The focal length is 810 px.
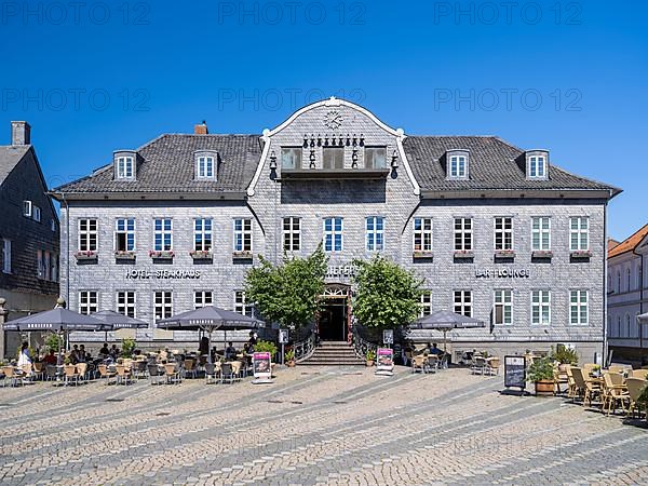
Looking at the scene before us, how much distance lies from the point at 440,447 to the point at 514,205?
24.9 m

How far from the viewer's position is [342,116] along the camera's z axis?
3803 cm

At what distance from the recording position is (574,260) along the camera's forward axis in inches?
1499

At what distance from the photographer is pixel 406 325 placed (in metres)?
36.4

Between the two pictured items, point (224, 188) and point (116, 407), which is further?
point (224, 188)

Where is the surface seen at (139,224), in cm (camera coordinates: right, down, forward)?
(-871, -89, 3816)

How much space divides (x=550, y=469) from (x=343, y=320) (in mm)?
25666

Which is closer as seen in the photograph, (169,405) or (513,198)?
(169,405)

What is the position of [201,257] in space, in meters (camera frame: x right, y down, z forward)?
(-5.74, 0.68, 37.78)

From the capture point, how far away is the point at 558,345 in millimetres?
37062

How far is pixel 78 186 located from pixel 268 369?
16.1 m

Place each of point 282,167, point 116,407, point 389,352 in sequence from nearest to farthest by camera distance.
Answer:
point 116,407 < point 389,352 < point 282,167

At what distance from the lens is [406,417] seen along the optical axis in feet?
62.0

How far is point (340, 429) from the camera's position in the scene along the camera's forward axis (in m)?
16.9

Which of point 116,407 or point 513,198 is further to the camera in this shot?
point 513,198

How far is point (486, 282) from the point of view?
3791cm

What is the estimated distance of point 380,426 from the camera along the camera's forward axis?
57.4ft

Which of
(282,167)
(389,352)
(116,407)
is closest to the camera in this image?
(116,407)

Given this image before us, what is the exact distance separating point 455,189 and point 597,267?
7771mm

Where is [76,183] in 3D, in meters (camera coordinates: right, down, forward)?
(-11.85, -2.87, 38.56)

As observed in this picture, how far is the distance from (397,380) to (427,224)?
11.3m

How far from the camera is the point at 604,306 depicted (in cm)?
3806

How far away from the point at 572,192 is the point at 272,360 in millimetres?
16022
